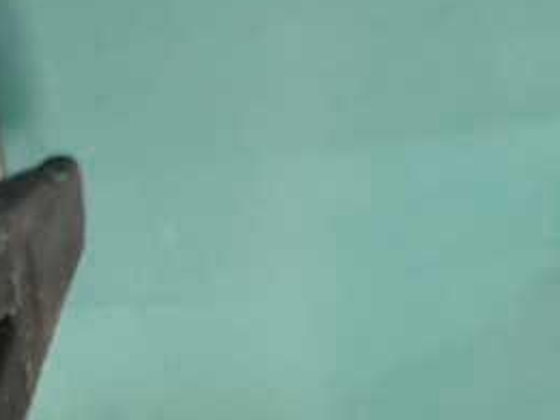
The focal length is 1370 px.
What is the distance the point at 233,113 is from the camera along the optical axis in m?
0.42

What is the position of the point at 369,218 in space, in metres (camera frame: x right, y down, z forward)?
(0.029, 0.003, 0.443)

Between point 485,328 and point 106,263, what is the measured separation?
0.428ft

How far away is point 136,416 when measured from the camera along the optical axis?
475 millimetres

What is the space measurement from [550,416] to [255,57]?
7.00 inches

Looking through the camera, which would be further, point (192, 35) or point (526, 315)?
point (526, 315)

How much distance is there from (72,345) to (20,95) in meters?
0.09

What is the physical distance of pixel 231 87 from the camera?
16.31 inches

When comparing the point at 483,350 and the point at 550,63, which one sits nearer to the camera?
the point at 550,63

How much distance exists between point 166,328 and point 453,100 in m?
0.12

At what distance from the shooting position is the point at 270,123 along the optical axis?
42.2 cm

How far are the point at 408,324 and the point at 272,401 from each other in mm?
55

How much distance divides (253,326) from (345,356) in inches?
1.36

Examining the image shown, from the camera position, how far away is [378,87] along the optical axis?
41.8cm

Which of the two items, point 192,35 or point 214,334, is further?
point 214,334

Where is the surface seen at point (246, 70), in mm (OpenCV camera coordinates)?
(-10, -42, 412)

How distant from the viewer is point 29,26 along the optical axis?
399 millimetres

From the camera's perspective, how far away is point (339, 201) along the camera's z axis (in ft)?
1.44

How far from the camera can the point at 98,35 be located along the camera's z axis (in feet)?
1.32

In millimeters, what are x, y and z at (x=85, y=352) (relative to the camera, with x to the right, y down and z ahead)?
(-64, 47, 459)

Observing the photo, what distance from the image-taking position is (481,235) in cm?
45.0
